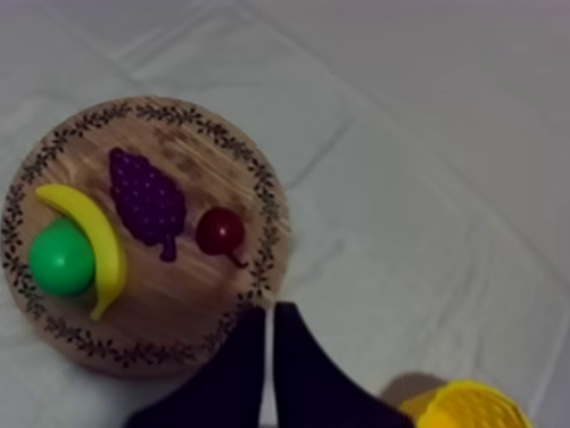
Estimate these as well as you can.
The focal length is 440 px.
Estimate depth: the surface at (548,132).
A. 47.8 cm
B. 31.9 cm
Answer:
A
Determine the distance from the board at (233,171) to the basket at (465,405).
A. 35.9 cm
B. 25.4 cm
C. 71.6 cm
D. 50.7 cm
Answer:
A
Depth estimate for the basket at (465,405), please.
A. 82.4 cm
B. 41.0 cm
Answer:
B
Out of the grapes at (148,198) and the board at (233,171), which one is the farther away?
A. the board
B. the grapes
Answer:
A
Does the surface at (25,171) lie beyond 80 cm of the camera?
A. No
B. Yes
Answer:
A
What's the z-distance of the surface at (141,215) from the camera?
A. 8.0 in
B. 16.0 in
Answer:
B
